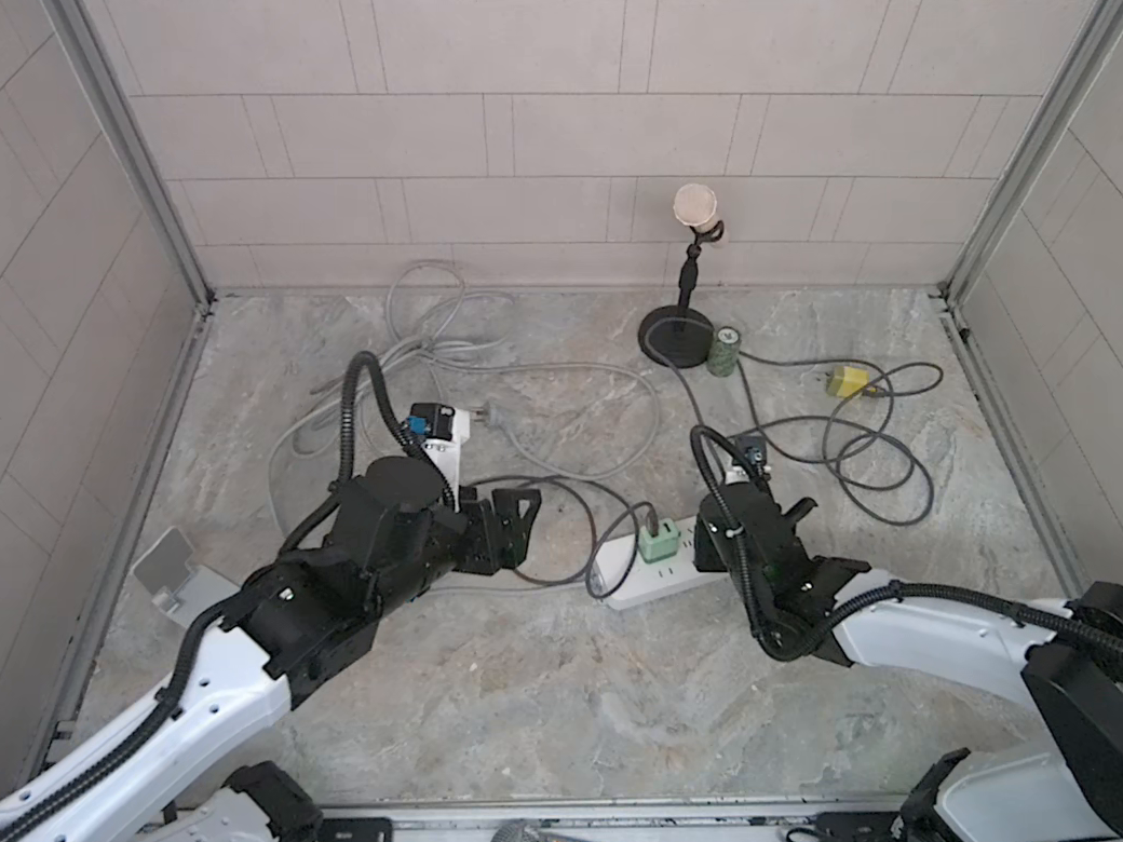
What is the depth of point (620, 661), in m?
0.862
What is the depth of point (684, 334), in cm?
113.5
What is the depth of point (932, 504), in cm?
97.7
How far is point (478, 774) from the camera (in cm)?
79.0
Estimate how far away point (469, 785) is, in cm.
78.3
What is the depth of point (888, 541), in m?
0.949
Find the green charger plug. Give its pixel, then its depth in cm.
(665, 543), 87.3 cm
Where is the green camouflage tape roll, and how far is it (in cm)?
(724, 349), 107.0 cm
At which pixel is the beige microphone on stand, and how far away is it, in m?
(676, 335), 1.140 m
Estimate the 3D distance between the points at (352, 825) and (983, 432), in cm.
88.7
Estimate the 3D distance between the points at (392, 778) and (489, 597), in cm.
20.5
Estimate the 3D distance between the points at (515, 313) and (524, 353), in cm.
7.9
